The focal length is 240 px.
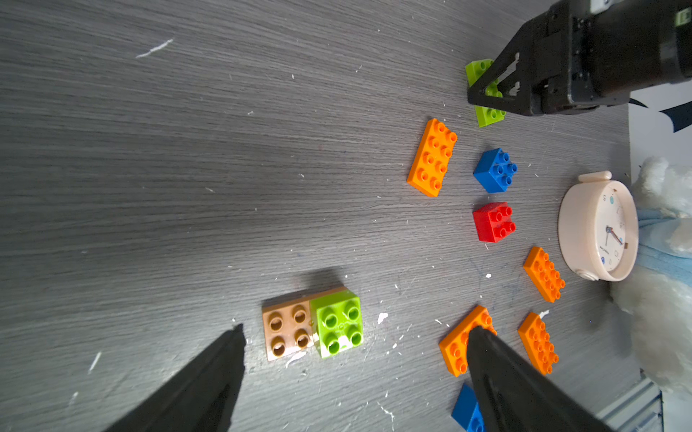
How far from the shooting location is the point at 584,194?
31.8cm

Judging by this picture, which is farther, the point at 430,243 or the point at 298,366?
the point at 430,243

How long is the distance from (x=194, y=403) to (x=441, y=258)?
0.217 metres

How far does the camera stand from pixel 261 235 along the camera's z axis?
0.172 metres

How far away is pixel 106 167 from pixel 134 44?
0.072m

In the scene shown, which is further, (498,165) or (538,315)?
(538,315)

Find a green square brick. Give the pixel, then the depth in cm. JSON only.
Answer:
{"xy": [338, 324], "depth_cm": 16.3}

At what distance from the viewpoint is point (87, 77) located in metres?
0.136

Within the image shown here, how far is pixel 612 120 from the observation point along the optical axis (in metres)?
0.411

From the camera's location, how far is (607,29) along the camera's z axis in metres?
0.154

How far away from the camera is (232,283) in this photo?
0.537ft

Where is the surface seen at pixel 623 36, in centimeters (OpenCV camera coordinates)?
(16.8, -10.0, 14.8)

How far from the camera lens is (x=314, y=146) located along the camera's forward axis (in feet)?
0.624

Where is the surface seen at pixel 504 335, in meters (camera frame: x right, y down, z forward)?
(0.176, 0.136, 0.276)

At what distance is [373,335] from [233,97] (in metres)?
0.205

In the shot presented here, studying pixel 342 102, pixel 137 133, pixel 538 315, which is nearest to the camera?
pixel 137 133

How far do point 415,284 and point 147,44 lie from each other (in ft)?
0.849

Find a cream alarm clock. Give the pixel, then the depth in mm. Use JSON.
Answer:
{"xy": [599, 228], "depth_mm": 311}

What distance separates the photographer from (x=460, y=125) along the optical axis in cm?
25.8
